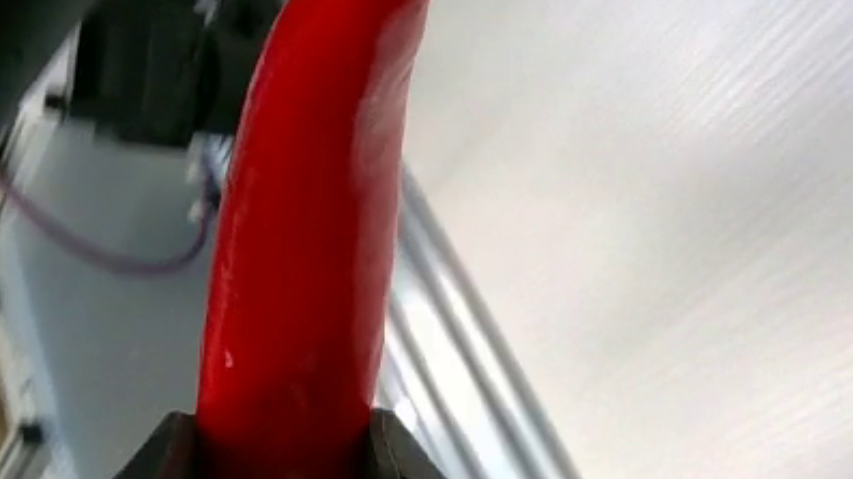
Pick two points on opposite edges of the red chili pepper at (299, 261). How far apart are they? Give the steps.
Physical size ≈ 2.7 cm
Edges: (215, 249), (389, 275)
Size in the image = √((389 - 215)² + (275 - 249)²) = 176 px
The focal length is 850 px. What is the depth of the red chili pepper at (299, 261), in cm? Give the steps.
Distance = focal length × physical size / size in the image = 850 × 2.7 / 176 = 13.0 cm
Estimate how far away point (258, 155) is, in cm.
12.2
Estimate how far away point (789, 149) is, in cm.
29.4
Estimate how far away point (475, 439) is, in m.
0.407
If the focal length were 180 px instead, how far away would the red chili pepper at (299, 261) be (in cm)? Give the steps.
Distance = focal length × physical size / size in the image = 180 × 2.7 / 176 = 2.8 cm
